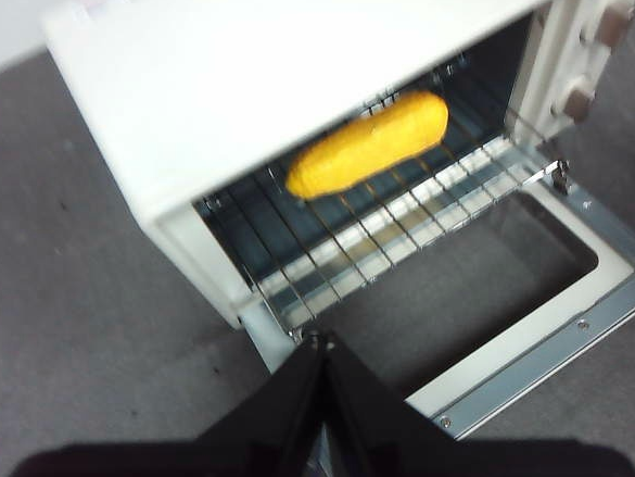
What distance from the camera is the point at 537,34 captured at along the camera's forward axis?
1.082 feet

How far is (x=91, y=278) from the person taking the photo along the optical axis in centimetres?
47.6

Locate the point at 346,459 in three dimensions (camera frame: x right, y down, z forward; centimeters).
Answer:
(0.5, 4.1, 9.0)

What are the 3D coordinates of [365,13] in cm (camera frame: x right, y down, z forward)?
(2.8, -13.2, 29.3)

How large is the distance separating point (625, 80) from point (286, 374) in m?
0.540

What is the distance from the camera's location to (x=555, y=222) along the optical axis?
16.68 inches

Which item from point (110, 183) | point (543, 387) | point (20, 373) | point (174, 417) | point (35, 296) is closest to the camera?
point (543, 387)

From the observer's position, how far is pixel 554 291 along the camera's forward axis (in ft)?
1.327

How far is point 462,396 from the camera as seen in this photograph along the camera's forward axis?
1.100 feet

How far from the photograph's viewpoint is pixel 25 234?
51.4 centimetres

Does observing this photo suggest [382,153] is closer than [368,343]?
Yes

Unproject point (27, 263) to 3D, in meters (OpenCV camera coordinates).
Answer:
(-0.288, 0.025, 0.495)

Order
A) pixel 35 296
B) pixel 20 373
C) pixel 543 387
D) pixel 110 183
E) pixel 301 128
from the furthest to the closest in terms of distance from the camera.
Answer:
pixel 110 183
pixel 35 296
pixel 20 373
pixel 543 387
pixel 301 128

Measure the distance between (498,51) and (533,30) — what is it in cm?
5.2

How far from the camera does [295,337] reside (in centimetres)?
37.5

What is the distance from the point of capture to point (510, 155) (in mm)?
433

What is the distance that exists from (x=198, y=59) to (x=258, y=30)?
4.0 cm

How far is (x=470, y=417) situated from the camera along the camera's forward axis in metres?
0.325

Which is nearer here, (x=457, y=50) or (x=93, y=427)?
(x=457, y=50)

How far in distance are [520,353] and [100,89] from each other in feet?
1.052

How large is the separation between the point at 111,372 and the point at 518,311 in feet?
1.136

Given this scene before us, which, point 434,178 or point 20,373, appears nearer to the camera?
point 434,178

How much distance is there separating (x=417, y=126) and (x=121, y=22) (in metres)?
0.209
